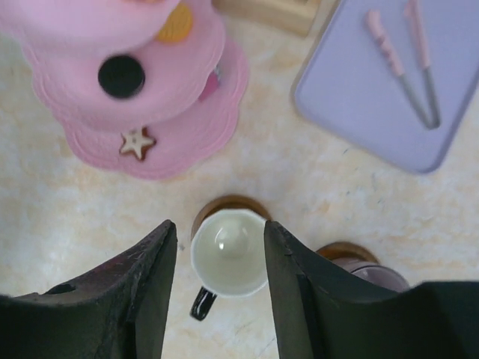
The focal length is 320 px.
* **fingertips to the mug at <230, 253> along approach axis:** 8.5 centimetres
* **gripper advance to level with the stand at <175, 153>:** 22.1 centimetres
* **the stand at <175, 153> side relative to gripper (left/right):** left
